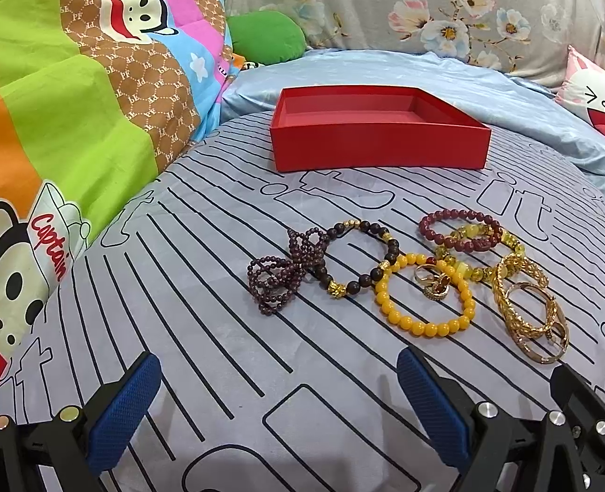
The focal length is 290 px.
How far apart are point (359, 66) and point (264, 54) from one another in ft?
1.29

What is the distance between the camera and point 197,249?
0.21 meters

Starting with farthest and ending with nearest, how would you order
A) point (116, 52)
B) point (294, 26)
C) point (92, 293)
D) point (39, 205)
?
point (294, 26) → point (116, 52) → point (39, 205) → point (92, 293)

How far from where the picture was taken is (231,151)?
1.164 feet

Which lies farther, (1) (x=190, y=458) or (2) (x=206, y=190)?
(2) (x=206, y=190)

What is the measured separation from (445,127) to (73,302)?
1.237 ft

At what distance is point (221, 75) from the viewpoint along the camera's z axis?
0.54 m

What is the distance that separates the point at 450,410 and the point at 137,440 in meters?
0.14

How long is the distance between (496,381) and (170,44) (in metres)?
0.58

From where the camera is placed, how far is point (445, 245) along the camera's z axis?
0.19 m

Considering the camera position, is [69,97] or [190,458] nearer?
[190,458]

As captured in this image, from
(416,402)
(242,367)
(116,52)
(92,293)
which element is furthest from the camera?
(116,52)

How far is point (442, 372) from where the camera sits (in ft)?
0.41

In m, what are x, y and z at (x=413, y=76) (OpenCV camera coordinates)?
(0.285, -0.425, 0.598)

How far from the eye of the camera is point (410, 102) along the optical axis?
448 millimetres

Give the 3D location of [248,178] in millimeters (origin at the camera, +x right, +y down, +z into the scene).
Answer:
(-55, -71, 292)

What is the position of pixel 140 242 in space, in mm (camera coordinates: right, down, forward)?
(-140, -5, 224)

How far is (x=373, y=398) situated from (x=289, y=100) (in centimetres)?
46.4

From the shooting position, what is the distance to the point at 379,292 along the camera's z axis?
0.541 ft

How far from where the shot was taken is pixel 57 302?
0.571ft

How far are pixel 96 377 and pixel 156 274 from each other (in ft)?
0.29

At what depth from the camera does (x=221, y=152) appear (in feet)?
1.16

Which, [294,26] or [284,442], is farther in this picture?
[294,26]
